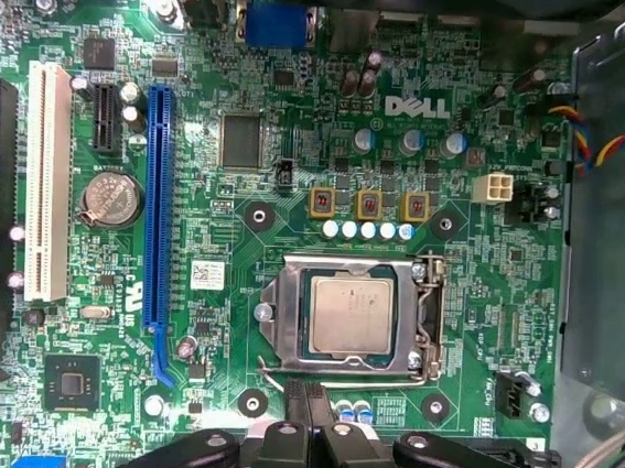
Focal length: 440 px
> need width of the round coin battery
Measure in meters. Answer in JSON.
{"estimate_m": 0.023}
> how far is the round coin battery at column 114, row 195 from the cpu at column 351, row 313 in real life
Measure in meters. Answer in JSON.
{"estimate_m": 0.102}
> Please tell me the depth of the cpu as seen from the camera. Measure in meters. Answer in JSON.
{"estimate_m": 0.171}
